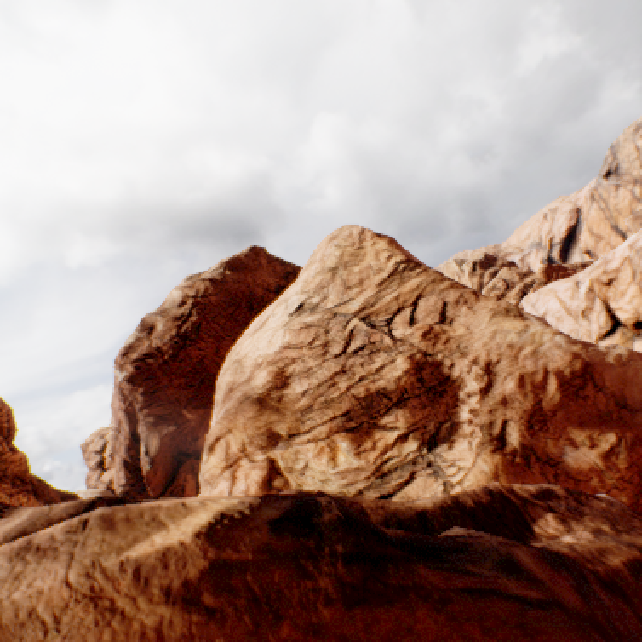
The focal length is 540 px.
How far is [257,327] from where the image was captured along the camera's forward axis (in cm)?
4051

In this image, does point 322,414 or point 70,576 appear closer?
point 70,576

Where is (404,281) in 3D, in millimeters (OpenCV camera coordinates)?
(5902, -2622, 37352)

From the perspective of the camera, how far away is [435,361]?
1221 inches

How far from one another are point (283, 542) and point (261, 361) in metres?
30.2

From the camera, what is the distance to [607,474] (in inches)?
1034

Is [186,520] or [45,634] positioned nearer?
[45,634]

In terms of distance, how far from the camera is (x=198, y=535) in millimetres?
4265

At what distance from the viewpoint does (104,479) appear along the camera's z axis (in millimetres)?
65819

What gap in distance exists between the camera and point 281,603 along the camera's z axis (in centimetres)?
387

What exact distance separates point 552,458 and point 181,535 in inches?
1059

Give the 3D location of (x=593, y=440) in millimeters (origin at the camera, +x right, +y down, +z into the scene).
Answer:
(14342, 6302, 27098)

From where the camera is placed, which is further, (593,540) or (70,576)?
(593,540)

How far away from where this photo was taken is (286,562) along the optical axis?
409 cm

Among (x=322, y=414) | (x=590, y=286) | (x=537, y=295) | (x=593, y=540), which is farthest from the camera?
(x=537, y=295)

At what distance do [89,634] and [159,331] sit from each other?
53.7m

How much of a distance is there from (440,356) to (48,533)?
28105 millimetres

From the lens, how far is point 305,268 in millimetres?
43925

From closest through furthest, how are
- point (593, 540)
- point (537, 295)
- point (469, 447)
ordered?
point (593, 540), point (469, 447), point (537, 295)

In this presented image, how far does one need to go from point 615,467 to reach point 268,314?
25230 mm

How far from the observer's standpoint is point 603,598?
6281 mm

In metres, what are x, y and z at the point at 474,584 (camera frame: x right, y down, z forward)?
(1.35, 2.31, 4.58)

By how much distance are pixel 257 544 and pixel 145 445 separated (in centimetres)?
4983
